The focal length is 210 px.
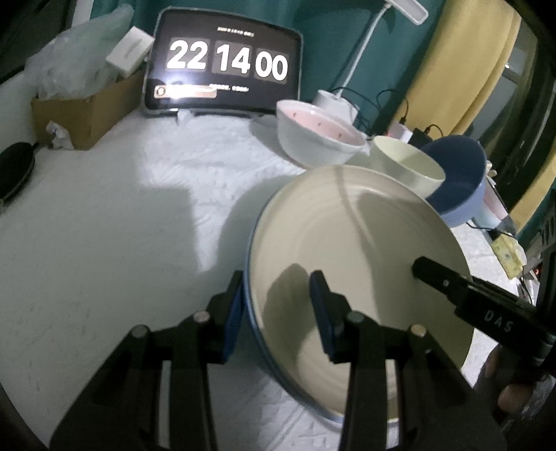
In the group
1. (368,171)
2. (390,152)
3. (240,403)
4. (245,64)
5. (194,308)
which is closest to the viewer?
(240,403)

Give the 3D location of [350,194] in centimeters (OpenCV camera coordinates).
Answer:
(6.5, -2.6, 18.1)

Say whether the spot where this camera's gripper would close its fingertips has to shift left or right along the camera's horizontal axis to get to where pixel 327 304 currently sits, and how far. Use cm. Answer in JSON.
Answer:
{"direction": "right", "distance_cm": 2.3}

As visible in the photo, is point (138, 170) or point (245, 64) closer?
point (138, 170)

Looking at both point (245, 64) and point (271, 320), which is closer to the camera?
point (271, 320)

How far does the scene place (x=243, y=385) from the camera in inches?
3.58

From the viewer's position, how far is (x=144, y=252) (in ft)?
0.403

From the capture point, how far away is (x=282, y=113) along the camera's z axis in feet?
0.681

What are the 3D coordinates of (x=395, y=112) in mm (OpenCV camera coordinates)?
(284, -267, 399)

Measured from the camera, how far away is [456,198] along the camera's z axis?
0.198 m

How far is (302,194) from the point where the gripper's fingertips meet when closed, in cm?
6.7

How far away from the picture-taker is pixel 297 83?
30.6 cm

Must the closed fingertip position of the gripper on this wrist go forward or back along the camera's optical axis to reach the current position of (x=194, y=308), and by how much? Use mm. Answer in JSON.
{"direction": "back", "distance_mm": 18}

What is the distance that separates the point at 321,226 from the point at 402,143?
244 mm

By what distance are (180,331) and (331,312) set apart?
0.204ft

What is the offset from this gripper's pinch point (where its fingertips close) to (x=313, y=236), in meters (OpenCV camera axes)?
(0.027, -0.026, 0.022)

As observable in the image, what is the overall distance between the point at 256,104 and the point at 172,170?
0.606ft

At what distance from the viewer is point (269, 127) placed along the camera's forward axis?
11.97 inches

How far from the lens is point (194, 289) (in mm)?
120

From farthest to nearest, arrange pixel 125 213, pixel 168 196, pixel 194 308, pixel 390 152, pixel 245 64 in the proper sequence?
pixel 390 152
pixel 245 64
pixel 168 196
pixel 125 213
pixel 194 308

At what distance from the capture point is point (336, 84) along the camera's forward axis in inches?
13.32

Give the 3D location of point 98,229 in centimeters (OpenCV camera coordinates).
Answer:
(-13.3, 0.4, 11.8)

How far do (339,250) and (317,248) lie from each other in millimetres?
20

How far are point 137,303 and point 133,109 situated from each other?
294 mm

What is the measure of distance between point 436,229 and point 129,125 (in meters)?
0.380

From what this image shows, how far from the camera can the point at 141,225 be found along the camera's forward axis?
135mm

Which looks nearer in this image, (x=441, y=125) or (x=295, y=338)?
(x=295, y=338)
